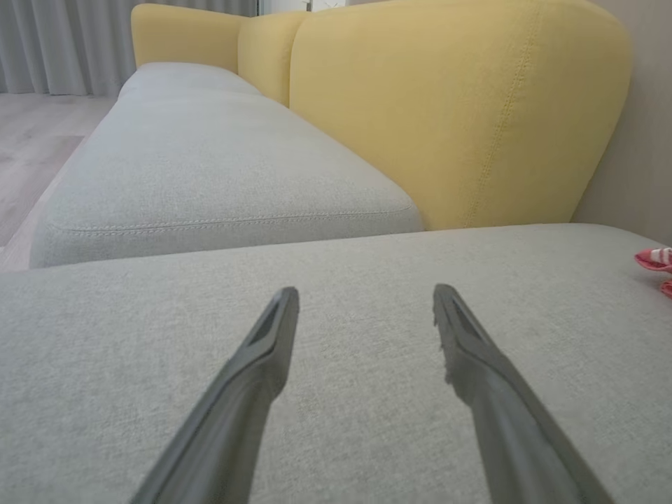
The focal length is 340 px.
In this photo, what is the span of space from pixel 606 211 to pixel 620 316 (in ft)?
1.579

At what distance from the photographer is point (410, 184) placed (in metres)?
0.687

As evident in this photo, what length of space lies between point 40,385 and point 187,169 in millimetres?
406

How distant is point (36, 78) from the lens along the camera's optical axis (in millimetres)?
2804

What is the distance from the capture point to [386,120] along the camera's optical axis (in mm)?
752

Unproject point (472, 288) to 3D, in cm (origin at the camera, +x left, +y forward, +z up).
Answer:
(-11.6, 27.9, -3.0)

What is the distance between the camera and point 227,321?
0.224 meters

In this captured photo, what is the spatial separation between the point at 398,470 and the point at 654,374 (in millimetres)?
200

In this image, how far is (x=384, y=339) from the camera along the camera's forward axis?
0.216 meters

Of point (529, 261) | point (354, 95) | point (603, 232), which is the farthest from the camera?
point (354, 95)

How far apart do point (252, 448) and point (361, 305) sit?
18.0cm

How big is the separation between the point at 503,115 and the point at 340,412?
0.503 meters

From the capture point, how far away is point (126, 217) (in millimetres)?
427

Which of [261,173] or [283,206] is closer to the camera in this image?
[283,206]

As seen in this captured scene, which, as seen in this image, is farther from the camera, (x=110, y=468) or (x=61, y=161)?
(x=61, y=161)

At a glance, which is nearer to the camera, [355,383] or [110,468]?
[110,468]

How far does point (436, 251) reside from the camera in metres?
0.345

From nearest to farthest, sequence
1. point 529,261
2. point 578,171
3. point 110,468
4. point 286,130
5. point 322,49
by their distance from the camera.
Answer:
point 110,468 < point 529,261 < point 578,171 < point 286,130 < point 322,49

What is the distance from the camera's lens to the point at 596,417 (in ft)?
0.569

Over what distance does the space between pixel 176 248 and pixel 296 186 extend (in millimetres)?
194

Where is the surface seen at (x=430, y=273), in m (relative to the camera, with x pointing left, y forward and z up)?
(-0.084, 0.298, -0.019)

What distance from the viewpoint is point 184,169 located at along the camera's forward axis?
0.520 m

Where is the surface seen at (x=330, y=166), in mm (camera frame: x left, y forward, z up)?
(10, 624, 153)
